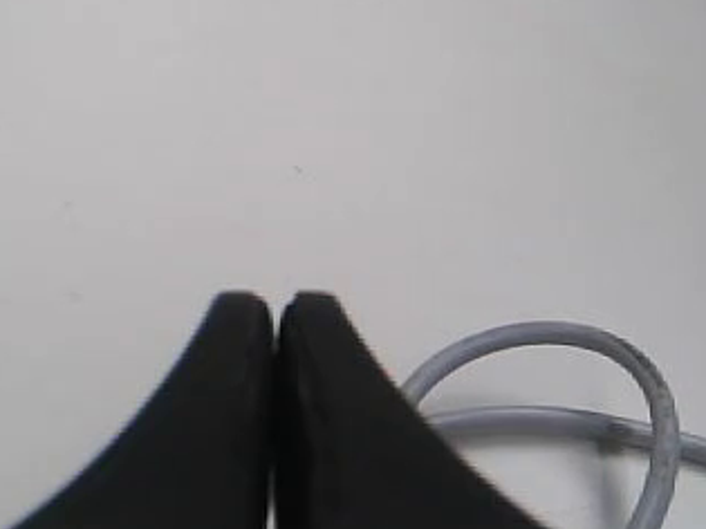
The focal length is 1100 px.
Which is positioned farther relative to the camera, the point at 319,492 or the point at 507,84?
the point at 507,84

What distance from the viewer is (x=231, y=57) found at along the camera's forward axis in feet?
1.67

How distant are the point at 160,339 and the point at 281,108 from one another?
0.15 meters

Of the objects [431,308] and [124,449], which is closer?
[124,449]

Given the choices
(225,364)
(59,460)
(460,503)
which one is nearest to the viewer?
(460,503)

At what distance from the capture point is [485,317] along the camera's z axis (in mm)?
394

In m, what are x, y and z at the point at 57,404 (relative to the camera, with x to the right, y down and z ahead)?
(-0.091, 0.043, 0.343)

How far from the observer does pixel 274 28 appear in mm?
535

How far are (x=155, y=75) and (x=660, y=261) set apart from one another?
229 mm

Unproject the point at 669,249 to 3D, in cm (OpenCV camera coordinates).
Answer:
(11.8, -0.7, 43.2)

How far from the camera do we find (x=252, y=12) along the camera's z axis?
54.5 cm

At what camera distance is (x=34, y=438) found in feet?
1.09

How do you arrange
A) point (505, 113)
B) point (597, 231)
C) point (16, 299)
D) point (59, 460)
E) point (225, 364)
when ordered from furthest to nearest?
1. point (505, 113)
2. point (597, 231)
3. point (16, 299)
4. point (59, 460)
5. point (225, 364)

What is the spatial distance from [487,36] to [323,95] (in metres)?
0.10

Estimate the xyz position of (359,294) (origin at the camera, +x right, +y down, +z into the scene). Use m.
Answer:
(0.002, 0.010, 0.396)

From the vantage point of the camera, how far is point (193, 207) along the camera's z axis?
0.42m

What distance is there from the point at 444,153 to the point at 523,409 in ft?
0.46

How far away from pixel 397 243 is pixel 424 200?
0.098 ft

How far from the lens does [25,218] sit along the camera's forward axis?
408mm

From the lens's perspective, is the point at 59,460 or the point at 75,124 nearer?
the point at 59,460

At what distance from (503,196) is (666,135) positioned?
3.64 inches

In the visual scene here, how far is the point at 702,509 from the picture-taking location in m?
0.34

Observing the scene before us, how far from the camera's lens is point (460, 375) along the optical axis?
0.37m
